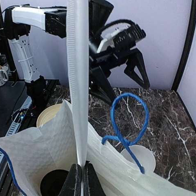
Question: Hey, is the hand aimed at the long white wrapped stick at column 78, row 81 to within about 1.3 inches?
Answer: no

